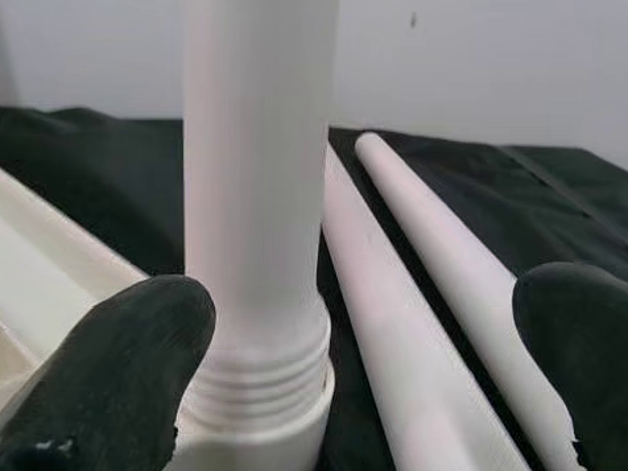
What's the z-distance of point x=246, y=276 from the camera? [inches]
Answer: Roughly 5.3 inches.
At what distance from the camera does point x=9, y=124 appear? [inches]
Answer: Estimated at 15.6 inches.
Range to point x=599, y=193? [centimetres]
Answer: About 38.6 centimetres from the camera.
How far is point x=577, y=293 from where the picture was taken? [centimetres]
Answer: Maybe 8.4 centimetres.
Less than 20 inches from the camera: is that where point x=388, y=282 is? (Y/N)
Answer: Y.
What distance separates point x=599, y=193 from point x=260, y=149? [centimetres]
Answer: About 34.3 centimetres, straight-line.
